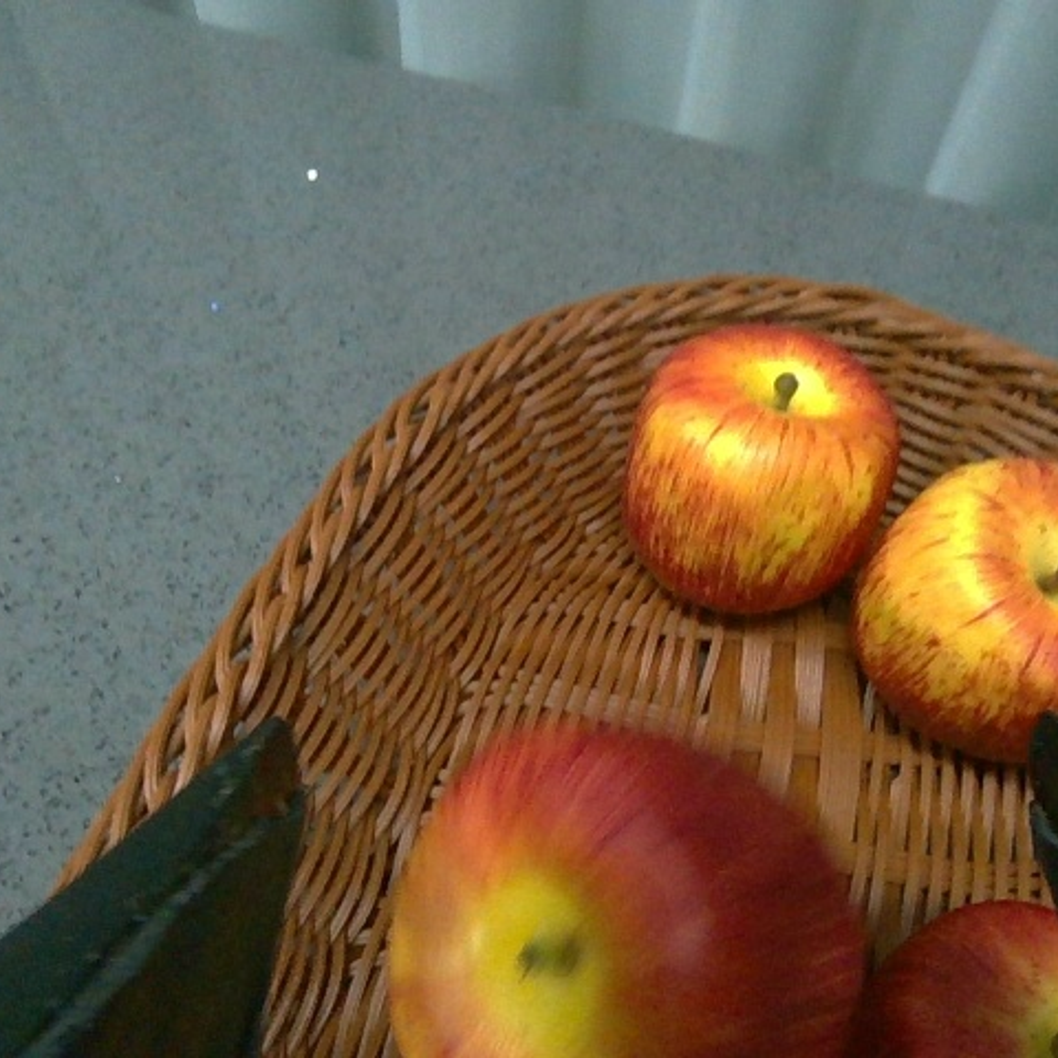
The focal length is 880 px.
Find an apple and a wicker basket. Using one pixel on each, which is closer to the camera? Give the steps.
Apple: pixel (761, 450), depth: about 20.1 cm
Wicker basket: pixel (459, 594), depth: about 23.3 cm
Compare the depths: 20.1 < 23.3
Answer: apple
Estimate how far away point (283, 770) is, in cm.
9.6
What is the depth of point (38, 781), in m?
0.223
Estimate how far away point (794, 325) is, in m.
0.258
